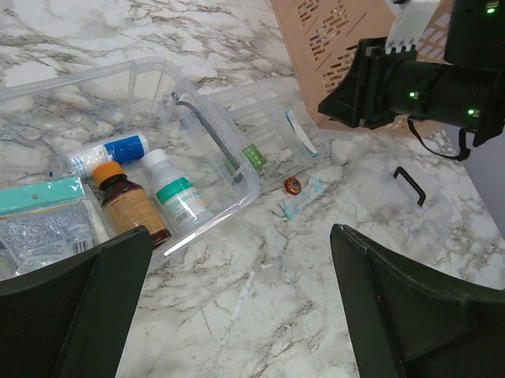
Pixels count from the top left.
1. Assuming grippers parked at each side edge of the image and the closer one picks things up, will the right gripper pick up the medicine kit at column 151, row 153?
No
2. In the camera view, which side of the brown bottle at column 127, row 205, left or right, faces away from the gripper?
Left
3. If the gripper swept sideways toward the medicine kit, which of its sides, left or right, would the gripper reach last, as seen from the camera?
Left
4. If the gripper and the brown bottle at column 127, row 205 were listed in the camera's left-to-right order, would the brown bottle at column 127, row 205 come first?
Yes
